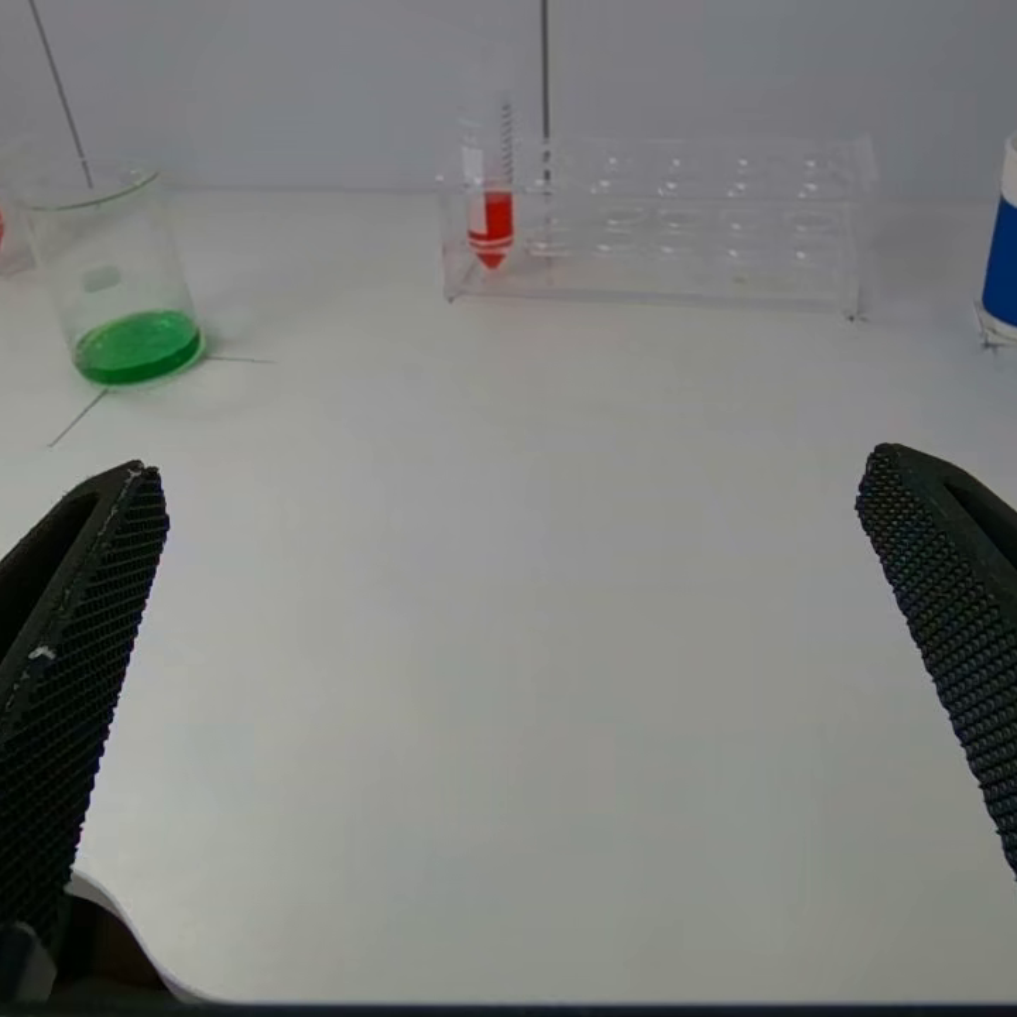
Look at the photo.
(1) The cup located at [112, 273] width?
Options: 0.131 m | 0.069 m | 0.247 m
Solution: 0.069 m
